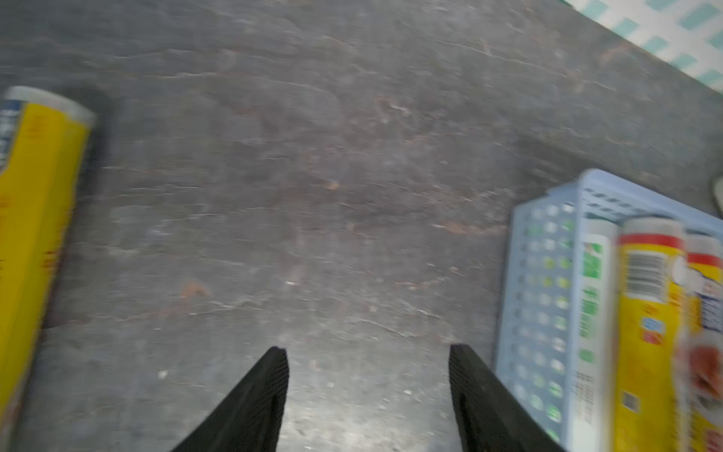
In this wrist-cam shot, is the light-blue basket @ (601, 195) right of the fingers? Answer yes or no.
Yes.
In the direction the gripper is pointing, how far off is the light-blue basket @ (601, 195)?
0.143 metres.
